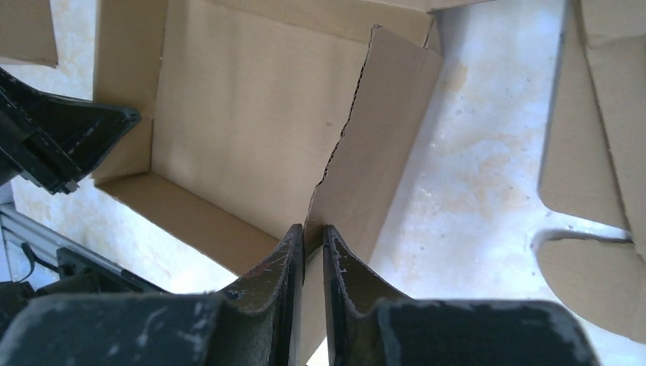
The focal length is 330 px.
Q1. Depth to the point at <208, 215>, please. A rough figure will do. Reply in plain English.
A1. Roughly 0.31 m from the viewpoint.

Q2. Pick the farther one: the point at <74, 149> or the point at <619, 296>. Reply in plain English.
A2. The point at <74, 149> is further.

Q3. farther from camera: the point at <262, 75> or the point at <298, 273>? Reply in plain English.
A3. It's the point at <262, 75>.

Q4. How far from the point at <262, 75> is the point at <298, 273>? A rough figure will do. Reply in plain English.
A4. 0.21 m

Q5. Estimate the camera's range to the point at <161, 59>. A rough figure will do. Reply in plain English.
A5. Close to 0.32 m.

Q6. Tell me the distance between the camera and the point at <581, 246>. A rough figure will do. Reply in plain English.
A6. That's 0.19 m.

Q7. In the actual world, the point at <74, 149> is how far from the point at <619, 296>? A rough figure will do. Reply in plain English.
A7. I'd say 0.39 m.

